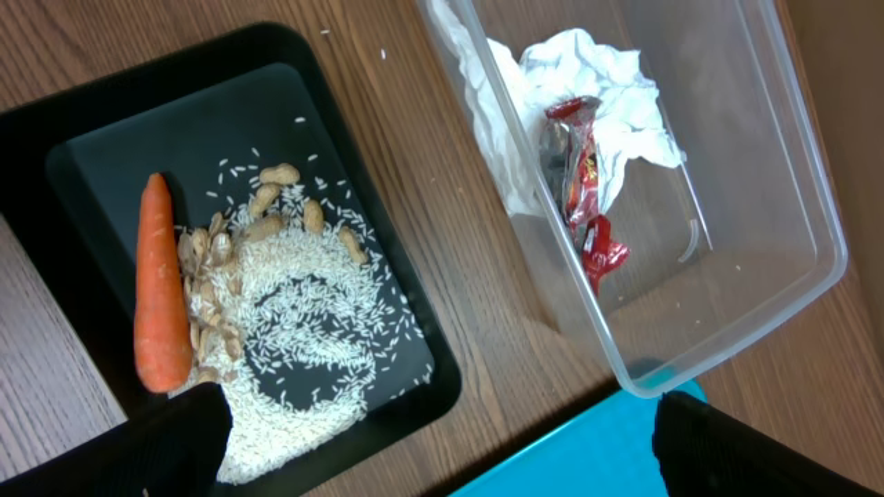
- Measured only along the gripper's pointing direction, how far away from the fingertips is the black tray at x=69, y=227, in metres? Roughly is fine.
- Roughly 0.18 metres
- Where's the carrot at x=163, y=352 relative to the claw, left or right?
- Left
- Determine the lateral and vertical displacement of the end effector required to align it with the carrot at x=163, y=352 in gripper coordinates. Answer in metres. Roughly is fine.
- Left 0.17 metres; down 0.10 metres
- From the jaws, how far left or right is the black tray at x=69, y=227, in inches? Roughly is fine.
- Left 9 inches
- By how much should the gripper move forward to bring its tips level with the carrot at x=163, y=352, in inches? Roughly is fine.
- Roughly 6 inches
